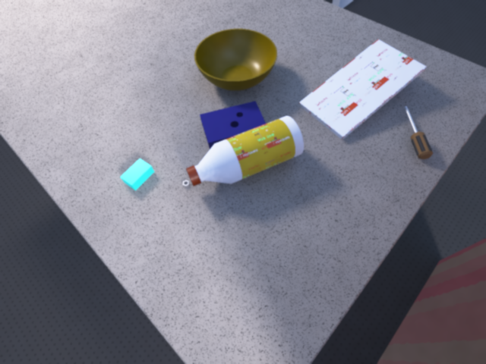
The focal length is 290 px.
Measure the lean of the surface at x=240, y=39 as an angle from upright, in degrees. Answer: 24
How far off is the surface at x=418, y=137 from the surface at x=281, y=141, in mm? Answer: 239
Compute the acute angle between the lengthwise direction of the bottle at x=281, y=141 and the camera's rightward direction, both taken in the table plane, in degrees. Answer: 25
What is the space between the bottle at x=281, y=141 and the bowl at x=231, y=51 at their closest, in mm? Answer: 99
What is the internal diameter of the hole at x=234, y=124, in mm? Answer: 15
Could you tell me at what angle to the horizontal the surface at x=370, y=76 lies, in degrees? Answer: 11
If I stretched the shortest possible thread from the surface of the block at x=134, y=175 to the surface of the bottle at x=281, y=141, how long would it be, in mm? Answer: 68
